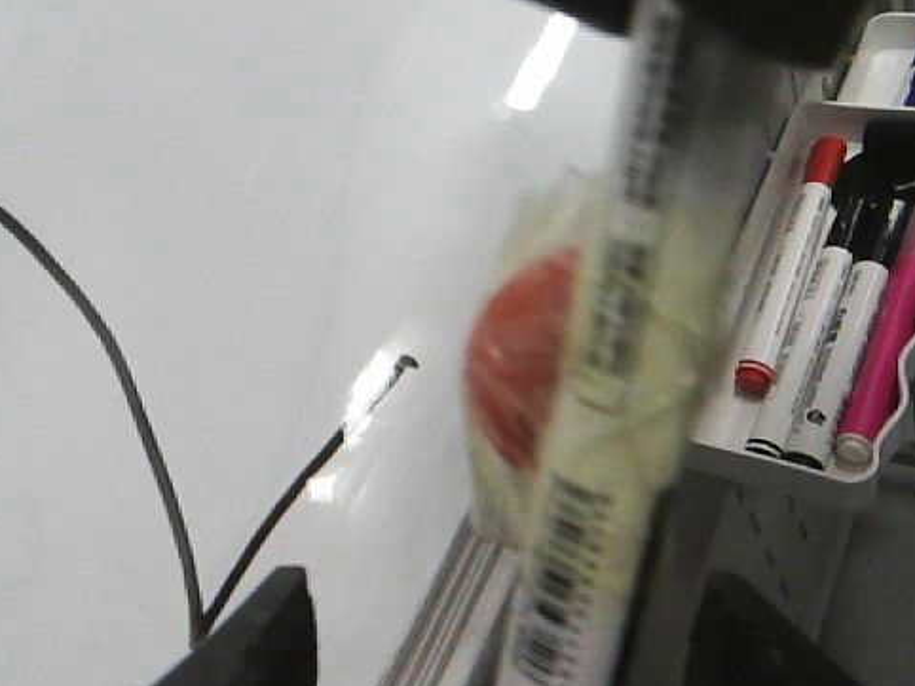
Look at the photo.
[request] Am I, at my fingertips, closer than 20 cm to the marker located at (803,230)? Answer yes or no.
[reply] No.
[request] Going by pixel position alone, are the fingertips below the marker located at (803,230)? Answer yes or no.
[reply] Yes.
